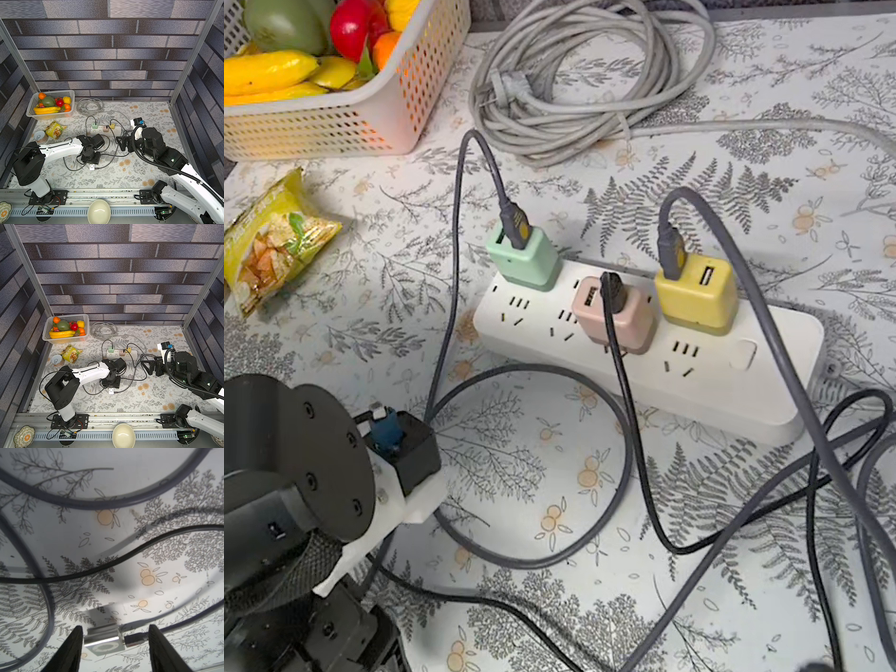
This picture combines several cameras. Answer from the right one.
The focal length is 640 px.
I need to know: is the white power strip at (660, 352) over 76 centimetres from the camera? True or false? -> False.
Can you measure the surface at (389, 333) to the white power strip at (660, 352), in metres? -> 0.237 metres.
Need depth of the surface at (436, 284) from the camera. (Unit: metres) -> 0.545 metres.
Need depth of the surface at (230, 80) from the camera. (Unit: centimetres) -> 63.2 centimetres.
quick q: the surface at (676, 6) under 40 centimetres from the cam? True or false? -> False.
